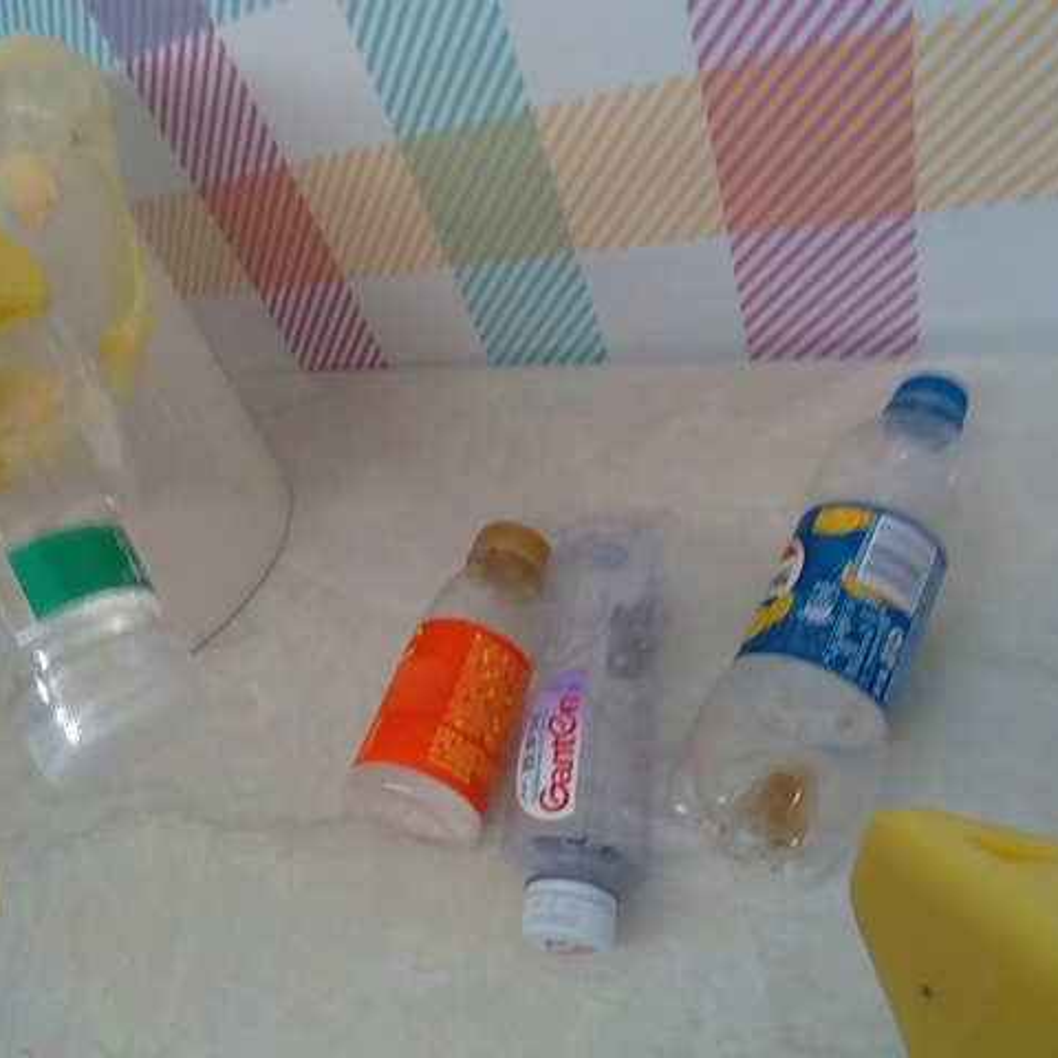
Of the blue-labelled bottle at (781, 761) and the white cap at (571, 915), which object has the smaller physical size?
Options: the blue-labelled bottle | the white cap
the white cap
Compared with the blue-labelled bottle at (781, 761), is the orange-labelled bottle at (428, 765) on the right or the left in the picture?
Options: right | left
left
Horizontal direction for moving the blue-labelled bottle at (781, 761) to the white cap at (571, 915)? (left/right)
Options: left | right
left
